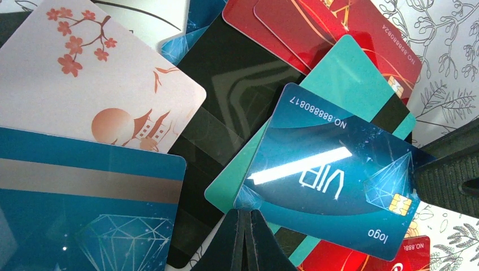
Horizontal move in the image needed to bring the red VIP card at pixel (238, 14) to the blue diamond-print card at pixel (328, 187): right.
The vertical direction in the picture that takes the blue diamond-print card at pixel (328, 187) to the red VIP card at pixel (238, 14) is up.
